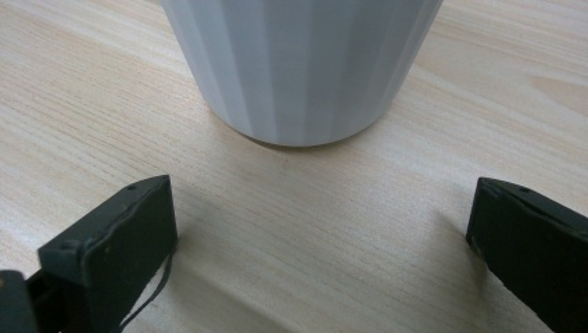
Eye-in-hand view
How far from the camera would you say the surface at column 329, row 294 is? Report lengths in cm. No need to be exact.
9 centimetres.
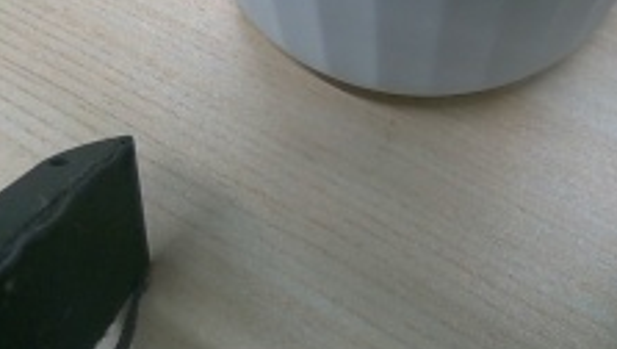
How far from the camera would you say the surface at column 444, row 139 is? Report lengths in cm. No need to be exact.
11 centimetres.
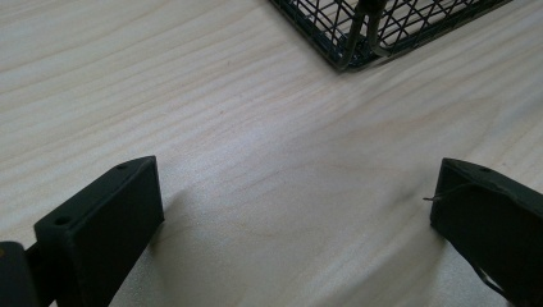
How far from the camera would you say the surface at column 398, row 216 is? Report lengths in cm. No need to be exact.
10 centimetres.
